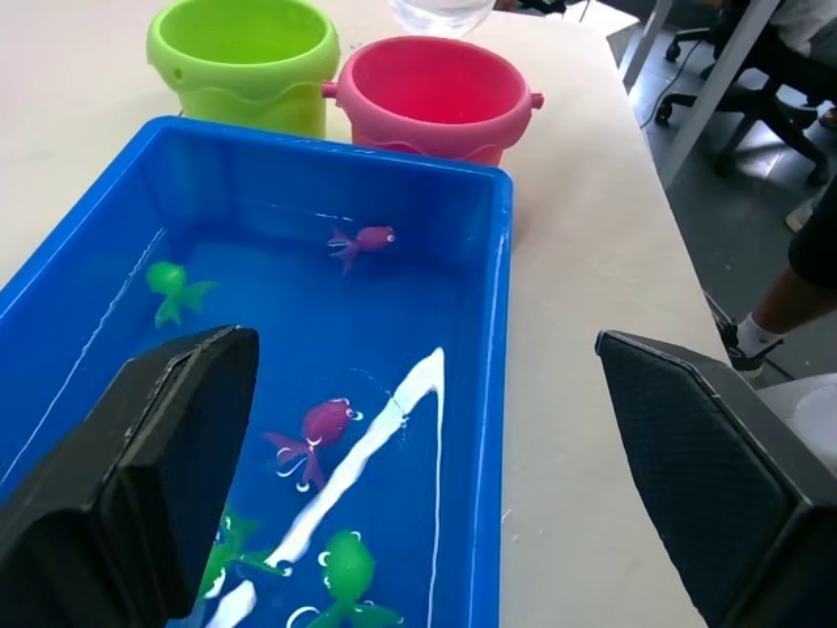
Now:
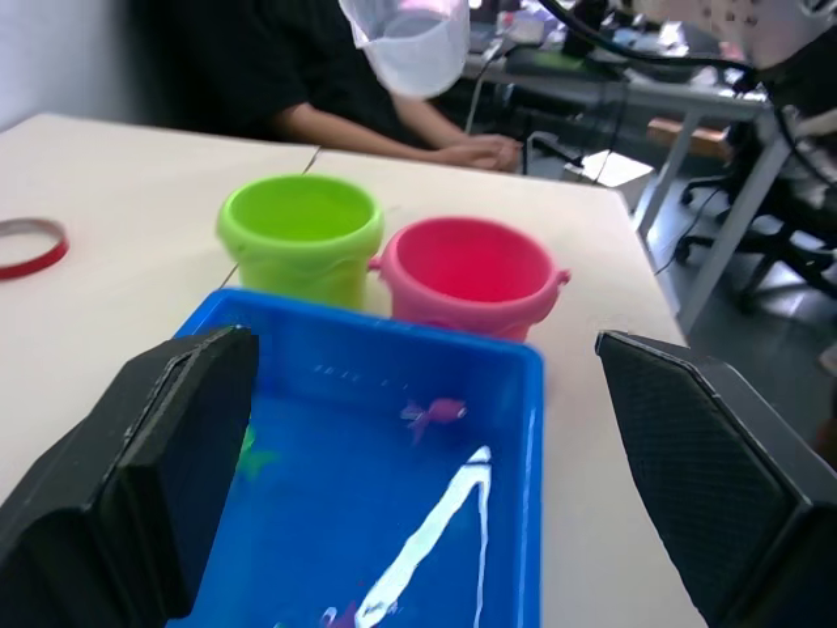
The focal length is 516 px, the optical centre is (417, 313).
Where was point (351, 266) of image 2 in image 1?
[305, 92]
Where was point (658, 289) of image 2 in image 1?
[636, 129]
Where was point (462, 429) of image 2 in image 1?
[429, 262]
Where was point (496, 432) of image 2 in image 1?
[458, 262]
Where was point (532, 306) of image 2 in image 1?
[502, 129]
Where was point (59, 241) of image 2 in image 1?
out of view
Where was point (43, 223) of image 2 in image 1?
out of view
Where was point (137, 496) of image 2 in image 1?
on the gripper
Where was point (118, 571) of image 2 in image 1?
on the gripper
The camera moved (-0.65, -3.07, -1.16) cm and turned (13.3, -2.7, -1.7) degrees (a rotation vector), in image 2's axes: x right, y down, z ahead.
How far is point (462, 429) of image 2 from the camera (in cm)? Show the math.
Same point in image 1: (429, 262)
Lens distortion: small
Corrected for the turn = (429, 262) rotated by (-13.3, 2.7, 1.7) degrees = (453, 383)
Parallax in y = 383 - 429 = -46 px
Pixels from centre = 383 - 313 = 70 px
Depth = (focal length * move down - pixels from centre * move ahead) / parallax = (516 * (-3.07) - 70 * (-1.16)) / (-46) = (-1584.12 - (-81.2)) / (-46) = -1502.92 / (-46) = 32.7 cm
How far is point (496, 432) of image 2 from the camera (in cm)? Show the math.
Same point in image 1: (458, 262)
Lens distortion: small
Corrected for the turn = (458, 262) rotated by (-13.3, 2.7, 1.7) degrees = (483, 384)
Parallax in y = 384 - 432 = -48 px
Pixels from centre = 384 - 313 = 71 px
Depth = (focal length * move down - pixels from centre * move ahead) / parallax = (516 * (-3.07) - 71 * (-1.16)) / (-48) = (-1584.12 - (-82.36)) / (-48) = -1501.76 / (-48) = 31.3 cm
